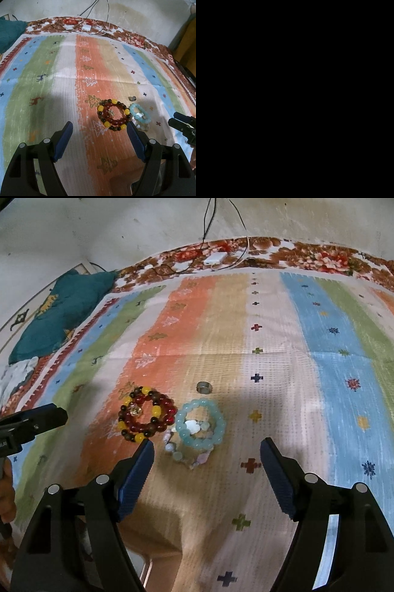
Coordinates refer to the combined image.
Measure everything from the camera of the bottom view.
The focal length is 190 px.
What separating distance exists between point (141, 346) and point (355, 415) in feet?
1.23

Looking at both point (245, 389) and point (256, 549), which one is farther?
point (245, 389)

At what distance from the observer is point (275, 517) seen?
0.13 m

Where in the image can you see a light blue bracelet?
[186, 433]

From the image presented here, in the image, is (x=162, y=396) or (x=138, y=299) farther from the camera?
(x=138, y=299)

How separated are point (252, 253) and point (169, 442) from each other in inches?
30.68

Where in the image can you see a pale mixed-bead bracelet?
(177,456)

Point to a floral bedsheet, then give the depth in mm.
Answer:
(316, 255), 472 mm

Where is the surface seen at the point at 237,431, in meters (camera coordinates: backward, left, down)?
(-0.197, -0.044, 0.040)

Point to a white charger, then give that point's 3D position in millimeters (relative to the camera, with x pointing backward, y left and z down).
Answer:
(215,259), at (-619, -66, -559)

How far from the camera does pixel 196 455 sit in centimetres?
19.1

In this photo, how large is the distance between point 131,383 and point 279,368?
226mm

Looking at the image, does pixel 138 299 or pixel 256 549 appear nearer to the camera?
pixel 256 549

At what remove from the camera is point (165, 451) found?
20.4cm

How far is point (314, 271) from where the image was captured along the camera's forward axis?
44.1cm

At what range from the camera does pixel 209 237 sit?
67.8cm

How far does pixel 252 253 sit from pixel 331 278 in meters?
0.34

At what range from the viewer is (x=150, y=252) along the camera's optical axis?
800 millimetres

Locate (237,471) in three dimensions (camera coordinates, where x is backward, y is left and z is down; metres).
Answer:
(-0.168, -0.039, 0.075)

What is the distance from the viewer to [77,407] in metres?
0.29

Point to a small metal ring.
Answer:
(204, 387)

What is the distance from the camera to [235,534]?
12.9 centimetres

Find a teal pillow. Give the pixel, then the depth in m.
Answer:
(65, 313), 0.553 m
